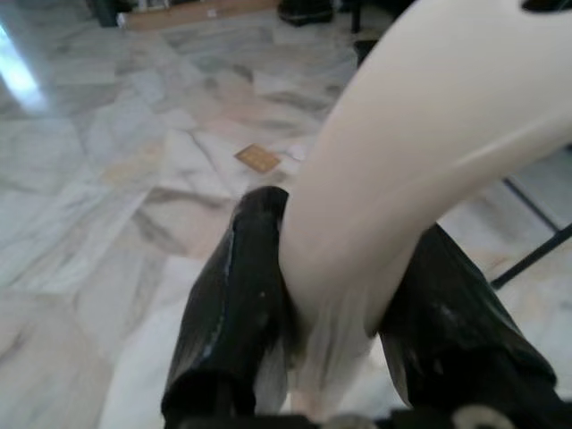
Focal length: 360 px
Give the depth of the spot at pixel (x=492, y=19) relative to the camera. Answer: ~2.5 inches
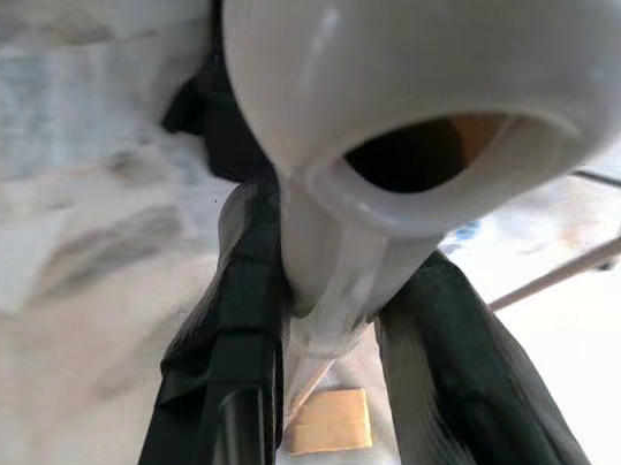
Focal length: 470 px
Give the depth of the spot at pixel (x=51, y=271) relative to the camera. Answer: ~32.3 inches
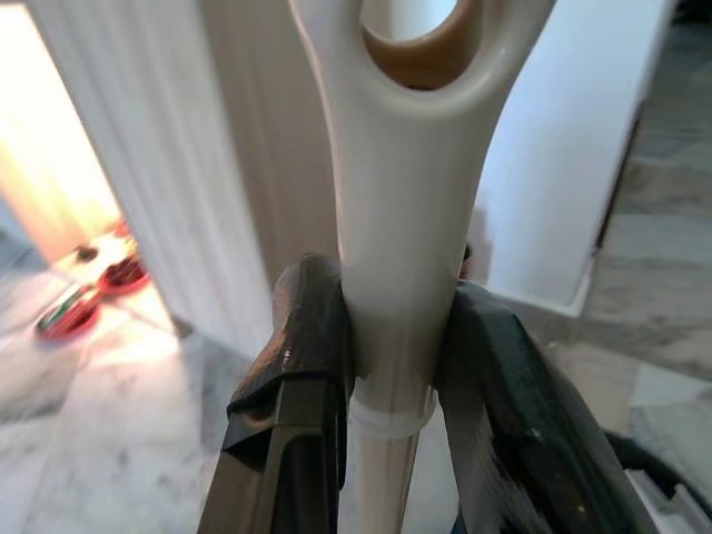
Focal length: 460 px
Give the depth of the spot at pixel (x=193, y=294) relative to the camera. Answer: ~38.9 inches
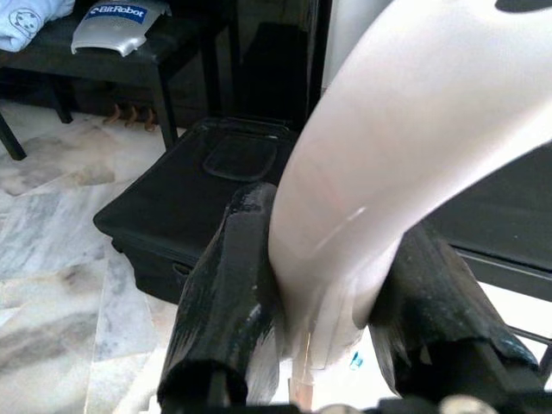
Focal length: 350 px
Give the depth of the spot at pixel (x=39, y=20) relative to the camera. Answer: ~33.5 inches
